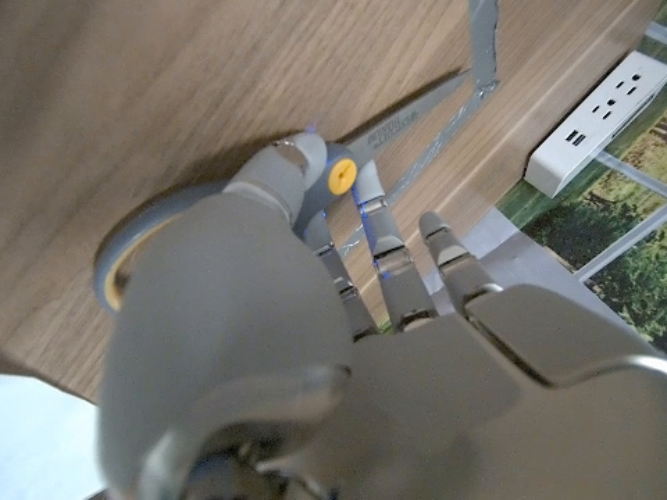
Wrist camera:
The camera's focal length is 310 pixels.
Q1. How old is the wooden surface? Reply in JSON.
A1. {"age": null, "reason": "can't tell from the photo"}

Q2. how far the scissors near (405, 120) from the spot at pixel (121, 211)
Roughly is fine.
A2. approximately 136 mm

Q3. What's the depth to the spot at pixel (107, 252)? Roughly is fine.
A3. approximately 109 mm

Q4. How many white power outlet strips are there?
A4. Just one

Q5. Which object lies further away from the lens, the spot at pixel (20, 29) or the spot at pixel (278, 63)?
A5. the spot at pixel (278, 63)

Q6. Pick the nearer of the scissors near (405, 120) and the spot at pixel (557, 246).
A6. the scissors near (405, 120)

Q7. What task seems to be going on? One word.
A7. Cutting

